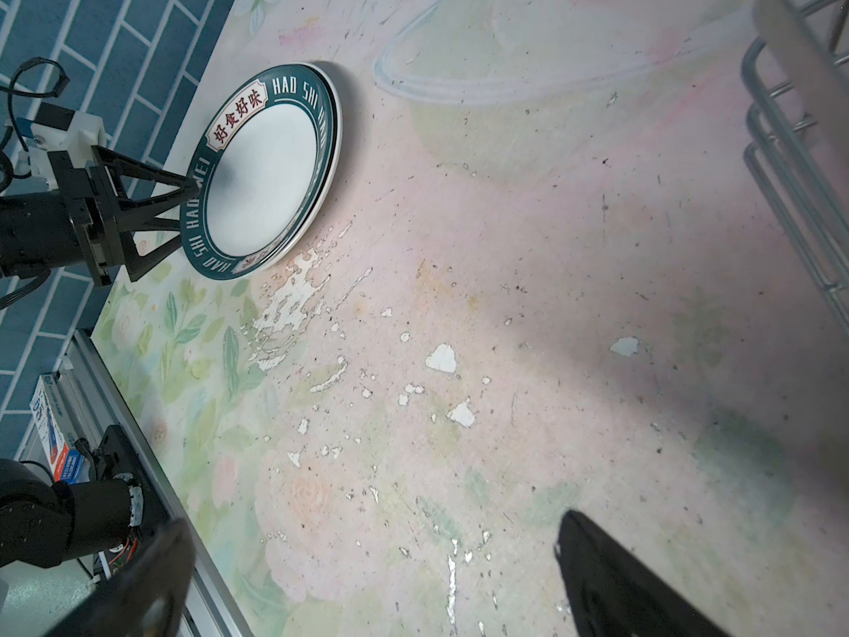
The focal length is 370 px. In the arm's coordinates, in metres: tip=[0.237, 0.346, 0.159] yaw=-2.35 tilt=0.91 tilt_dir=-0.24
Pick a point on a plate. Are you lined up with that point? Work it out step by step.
Plate: at (269, 146)
Spot straight below the gripper: (507, 479)
Error right in the picture ≈ -0.203 m
Error up in the picture ≈ 0.289 m
Picture right, in the arm's axes = (cos(yaw), sin(yaw)) = (cos(-2.35), sin(-2.35)) = (-0.703, -0.711)
Picture up, in the arm's axes = (-sin(yaw), cos(yaw)) = (0.711, -0.703)
Move = error right × picture right + error up × picture up = -0.203 × (-0.703, -0.711) + 0.289 × (0.711, -0.703) = (0.348, -0.059) m
Target = tip + move = (0.237, 0.346) + (0.348, -0.059) = (0.585, 0.287) m
Length of the move = √(0.348² + (-0.059)²) = 0.353 m
Lined up (within 0.02 m)? 0.353 ≥ 0.02, so no
